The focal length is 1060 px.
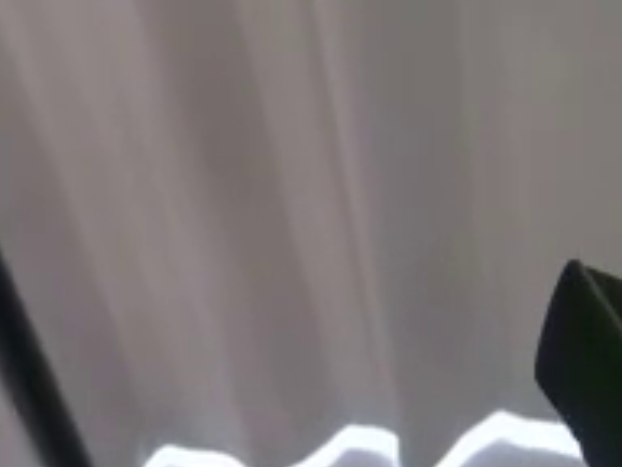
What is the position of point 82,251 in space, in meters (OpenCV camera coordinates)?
(-0.225, 0.017, 1.020)

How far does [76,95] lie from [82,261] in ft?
0.68

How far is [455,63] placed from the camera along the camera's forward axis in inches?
37.00

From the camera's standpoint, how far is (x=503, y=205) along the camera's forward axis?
1.08m

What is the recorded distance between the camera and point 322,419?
50.79 inches

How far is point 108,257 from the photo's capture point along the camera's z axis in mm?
1037

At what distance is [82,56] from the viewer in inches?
33.59

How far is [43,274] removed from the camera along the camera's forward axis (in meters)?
1.03

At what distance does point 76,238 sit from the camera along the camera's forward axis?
1.01m

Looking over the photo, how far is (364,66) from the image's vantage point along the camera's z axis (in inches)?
36.09

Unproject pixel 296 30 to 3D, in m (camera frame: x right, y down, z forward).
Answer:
(-0.017, -0.160, 0.877)

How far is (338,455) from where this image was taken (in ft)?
4.29

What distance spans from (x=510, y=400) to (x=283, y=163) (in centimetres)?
48.2

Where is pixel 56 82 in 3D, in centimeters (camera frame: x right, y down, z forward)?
(-21.2, -12.7, 86.9)

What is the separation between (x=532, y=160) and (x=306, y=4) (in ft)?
0.98

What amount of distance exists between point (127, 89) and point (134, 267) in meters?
0.23

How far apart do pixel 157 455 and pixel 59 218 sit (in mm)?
423
